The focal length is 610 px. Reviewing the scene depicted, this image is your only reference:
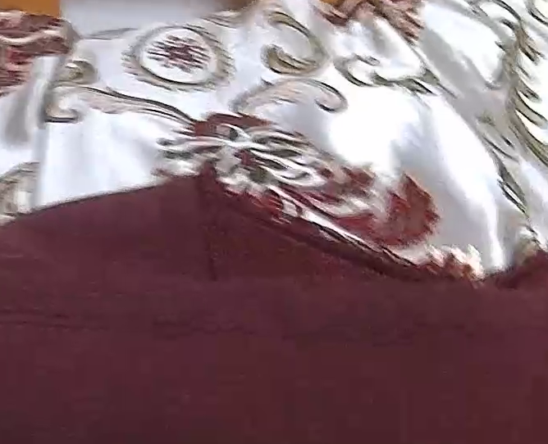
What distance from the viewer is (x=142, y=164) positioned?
252mm

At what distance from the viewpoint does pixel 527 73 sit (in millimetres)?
362

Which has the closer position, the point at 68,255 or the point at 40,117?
the point at 68,255

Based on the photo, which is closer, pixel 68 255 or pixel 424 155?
pixel 68 255

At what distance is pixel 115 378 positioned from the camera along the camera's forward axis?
0.168m

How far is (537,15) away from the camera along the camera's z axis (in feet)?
1.305

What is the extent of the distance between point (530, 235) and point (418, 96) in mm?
97

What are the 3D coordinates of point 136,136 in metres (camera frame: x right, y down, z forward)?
(-0.060, -0.039, 0.270)

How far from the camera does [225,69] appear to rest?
35.0cm

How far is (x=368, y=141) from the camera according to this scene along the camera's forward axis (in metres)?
0.296

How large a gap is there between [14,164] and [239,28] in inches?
7.62

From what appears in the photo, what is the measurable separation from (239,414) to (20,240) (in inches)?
3.71

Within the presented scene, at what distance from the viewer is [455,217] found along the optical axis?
26.6cm

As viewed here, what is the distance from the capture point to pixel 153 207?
0.701ft

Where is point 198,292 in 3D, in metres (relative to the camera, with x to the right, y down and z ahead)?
(-0.024, 0.023, 0.196)

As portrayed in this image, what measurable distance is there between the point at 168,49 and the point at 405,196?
17.3cm

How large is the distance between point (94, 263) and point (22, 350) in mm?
40

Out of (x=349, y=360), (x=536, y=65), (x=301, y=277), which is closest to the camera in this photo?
(x=349, y=360)

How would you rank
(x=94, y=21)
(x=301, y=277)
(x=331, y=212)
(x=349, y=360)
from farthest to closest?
(x=94, y=21) → (x=331, y=212) → (x=301, y=277) → (x=349, y=360)

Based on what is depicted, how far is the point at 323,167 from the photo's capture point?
0.265 metres

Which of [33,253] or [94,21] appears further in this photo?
[94,21]

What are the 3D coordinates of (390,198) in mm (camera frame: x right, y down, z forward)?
(50, -11, 261)

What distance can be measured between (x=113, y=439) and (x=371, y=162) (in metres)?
0.175
